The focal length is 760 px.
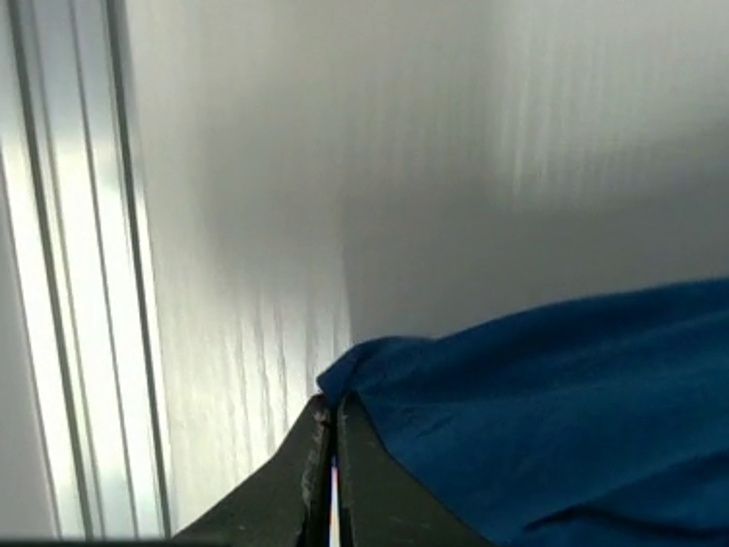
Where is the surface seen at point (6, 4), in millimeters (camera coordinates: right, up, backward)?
(-100, 75, -210)

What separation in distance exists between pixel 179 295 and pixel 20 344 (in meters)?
0.08

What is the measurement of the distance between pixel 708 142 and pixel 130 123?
0.16 m

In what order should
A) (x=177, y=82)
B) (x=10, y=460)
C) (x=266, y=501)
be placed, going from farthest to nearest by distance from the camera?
(x=10, y=460), (x=177, y=82), (x=266, y=501)

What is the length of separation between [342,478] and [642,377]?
9.9cm

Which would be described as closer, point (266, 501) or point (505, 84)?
point (266, 501)

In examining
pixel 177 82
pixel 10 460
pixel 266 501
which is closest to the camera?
pixel 266 501

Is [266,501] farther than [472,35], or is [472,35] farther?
[472,35]

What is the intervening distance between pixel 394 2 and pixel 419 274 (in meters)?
0.07

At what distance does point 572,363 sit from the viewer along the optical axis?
0.563 feet

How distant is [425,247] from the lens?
224 mm

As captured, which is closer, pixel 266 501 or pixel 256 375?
pixel 266 501

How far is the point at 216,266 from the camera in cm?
22.1

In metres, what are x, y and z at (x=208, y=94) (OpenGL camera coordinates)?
(-0.043, 0.049, -0.210)

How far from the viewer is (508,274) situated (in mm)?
227

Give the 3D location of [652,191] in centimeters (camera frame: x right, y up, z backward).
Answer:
(8.3, 2.4, -22.3)

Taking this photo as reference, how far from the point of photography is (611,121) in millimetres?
218

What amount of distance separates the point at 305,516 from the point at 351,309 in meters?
0.14

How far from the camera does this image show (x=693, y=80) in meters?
0.22

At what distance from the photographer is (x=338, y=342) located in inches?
8.97

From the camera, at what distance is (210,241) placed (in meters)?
0.22

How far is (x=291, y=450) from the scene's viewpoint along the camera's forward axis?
110 mm
